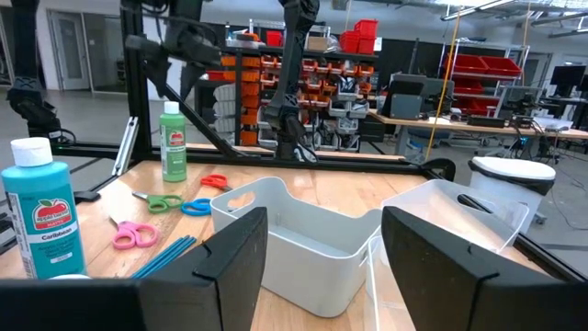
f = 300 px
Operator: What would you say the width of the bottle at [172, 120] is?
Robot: ~0.044m
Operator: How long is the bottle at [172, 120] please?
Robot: ~0.160m
